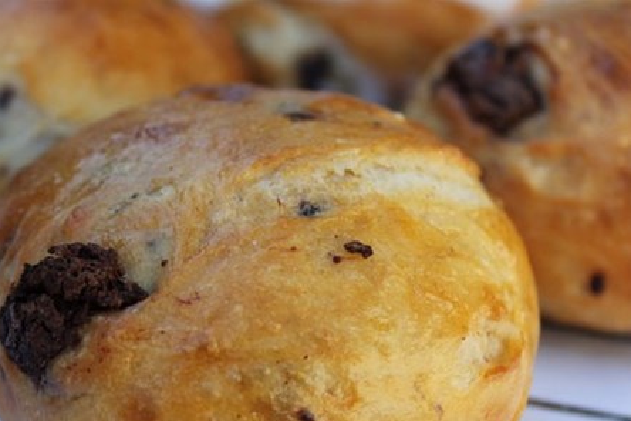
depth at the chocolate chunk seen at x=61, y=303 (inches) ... 8.5
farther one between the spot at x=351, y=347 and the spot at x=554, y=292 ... spot at x=554, y=292
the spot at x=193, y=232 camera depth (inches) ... 8.7
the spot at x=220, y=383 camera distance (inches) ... 8.2
